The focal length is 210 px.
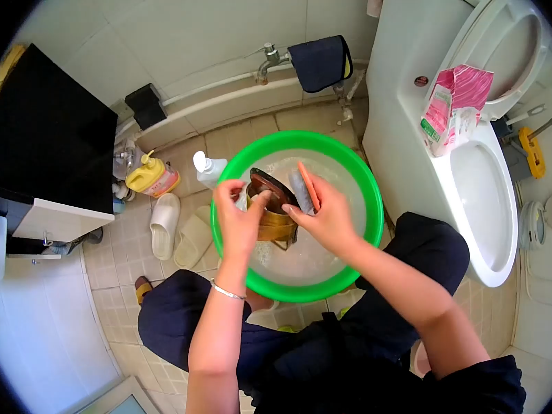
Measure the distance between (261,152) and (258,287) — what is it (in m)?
0.29

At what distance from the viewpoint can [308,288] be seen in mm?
418

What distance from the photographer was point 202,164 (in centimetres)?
48.6

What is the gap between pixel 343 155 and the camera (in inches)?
17.51

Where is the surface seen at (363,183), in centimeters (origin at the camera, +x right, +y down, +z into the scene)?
(19.8, -5.4, 45.3)

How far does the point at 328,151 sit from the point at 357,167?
2.99 inches

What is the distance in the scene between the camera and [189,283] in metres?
0.40

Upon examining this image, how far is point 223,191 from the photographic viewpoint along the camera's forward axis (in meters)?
0.32

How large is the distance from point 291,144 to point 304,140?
29 millimetres

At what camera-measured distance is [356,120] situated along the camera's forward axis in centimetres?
73.9

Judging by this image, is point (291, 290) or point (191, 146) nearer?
point (291, 290)

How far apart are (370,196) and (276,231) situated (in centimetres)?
24.3

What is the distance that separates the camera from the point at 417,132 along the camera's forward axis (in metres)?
0.37

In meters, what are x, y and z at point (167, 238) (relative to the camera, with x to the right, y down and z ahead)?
(-0.418, 0.118, 0.734)

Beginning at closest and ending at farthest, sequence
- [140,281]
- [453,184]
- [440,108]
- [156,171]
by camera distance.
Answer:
[440,108] < [453,184] < [156,171] < [140,281]

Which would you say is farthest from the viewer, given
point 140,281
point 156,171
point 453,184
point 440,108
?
point 140,281

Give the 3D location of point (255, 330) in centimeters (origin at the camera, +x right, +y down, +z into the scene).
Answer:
(-5.2, 29.1, 44.1)

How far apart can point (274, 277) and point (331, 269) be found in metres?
0.15

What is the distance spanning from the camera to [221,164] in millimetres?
550

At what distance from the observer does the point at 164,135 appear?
2.502 feet

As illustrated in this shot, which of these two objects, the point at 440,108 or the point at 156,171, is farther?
the point at 156,171

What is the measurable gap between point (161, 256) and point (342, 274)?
0.67 meters

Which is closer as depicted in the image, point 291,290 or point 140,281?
point 291,290
